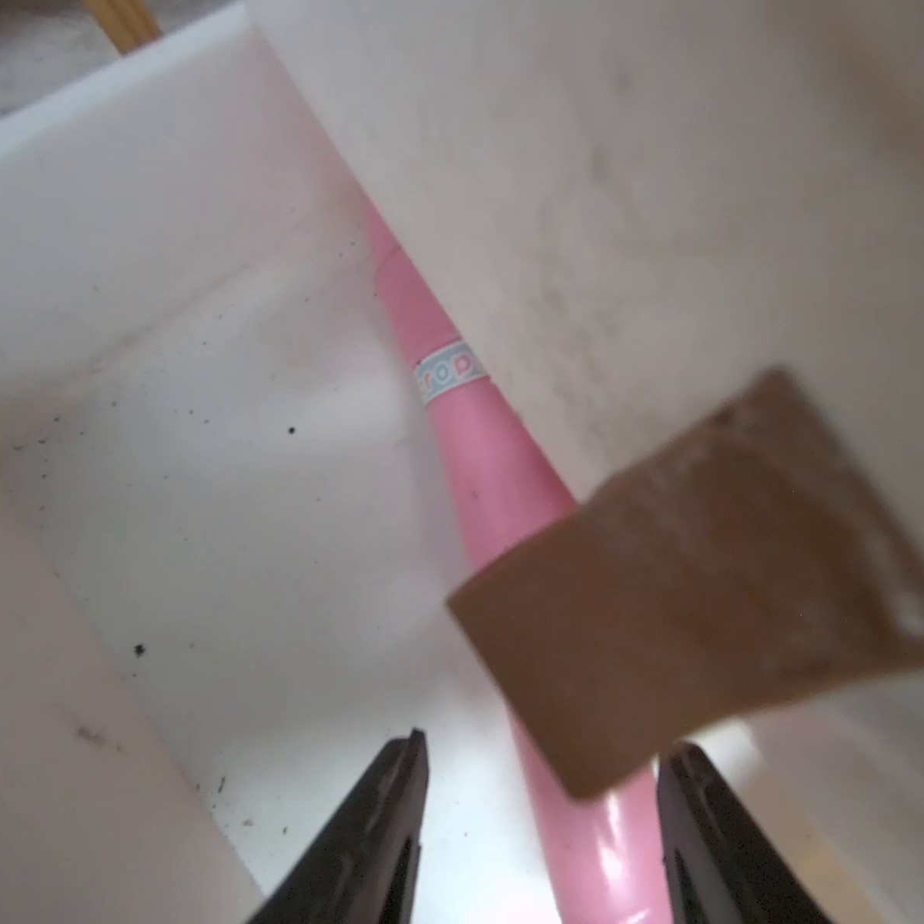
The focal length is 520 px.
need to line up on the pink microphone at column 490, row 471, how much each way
Shift it 12 millimeters to the left and 30 millimeters up.
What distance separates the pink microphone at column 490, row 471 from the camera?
129 millimeters, roughly.
